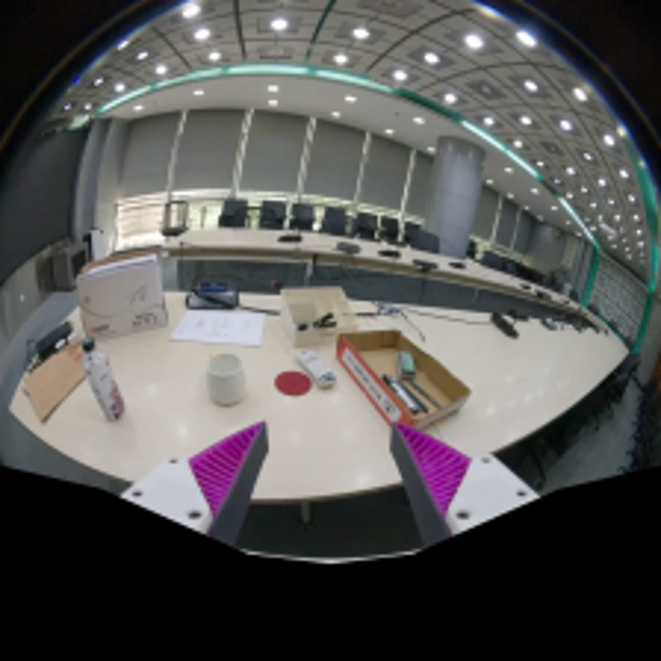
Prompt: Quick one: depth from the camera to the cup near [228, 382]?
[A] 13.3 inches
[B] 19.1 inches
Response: [B]

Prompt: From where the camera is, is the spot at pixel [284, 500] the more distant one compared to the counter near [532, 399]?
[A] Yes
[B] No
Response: [B]

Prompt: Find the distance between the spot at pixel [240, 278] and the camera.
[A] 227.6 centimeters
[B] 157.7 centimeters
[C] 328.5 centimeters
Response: [A]

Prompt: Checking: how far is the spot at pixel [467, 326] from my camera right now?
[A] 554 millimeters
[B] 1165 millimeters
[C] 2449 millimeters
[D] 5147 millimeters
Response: [B]

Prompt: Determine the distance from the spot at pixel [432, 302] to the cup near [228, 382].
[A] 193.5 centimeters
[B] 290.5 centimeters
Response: [B]

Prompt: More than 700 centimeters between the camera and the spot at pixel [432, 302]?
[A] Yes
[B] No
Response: [B]

